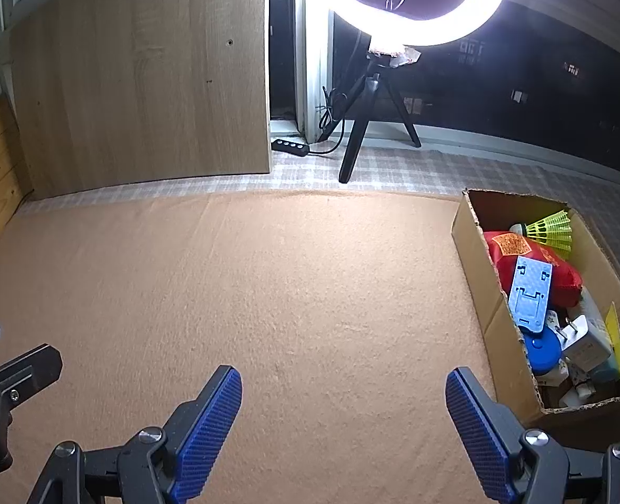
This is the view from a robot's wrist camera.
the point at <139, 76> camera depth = 41 cm
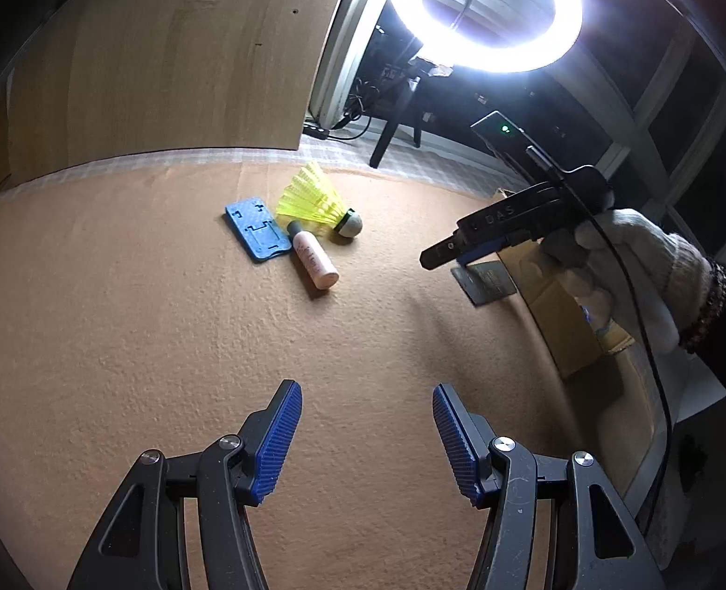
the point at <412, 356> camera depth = 22 cm
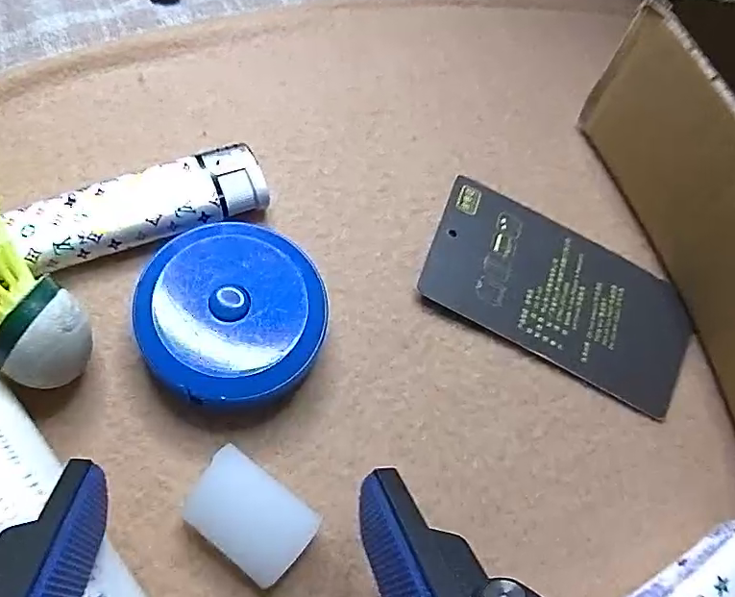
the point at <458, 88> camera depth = 21 cm
